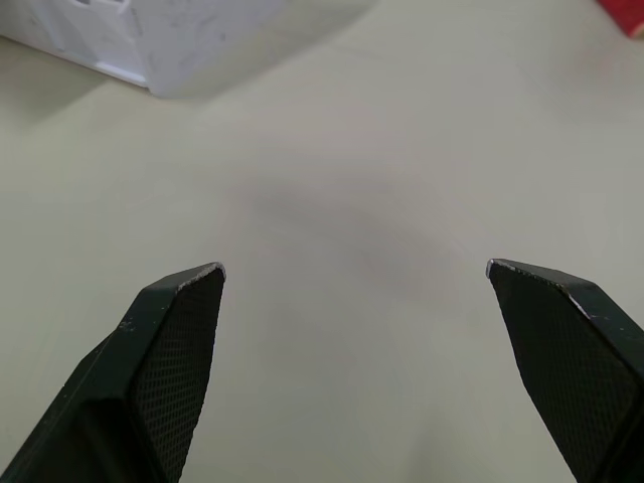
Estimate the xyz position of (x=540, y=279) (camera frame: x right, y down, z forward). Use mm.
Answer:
(44, 8, 78)

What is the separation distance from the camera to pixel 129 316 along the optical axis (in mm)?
65

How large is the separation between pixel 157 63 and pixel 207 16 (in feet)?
0.21

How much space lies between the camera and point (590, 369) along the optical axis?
0.210 ft

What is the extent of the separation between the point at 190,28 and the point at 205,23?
0.057 feet

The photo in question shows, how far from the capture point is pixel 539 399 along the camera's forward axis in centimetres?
8.0

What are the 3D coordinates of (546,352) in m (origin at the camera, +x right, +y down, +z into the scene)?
(0.044, 0.022, 0.076)

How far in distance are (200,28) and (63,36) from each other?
0.12 metres

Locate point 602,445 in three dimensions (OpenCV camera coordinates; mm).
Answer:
(45, 33, 62)

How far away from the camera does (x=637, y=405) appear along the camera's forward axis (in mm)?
56

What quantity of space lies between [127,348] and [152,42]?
0.30 m

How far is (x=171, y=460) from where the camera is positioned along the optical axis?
6.7cm

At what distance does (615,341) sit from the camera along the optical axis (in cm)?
6.0

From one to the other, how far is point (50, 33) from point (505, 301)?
40.5 cm

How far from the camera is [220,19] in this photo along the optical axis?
337mm

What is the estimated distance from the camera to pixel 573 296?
0.228 feet

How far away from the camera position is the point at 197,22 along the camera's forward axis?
0.32 meters
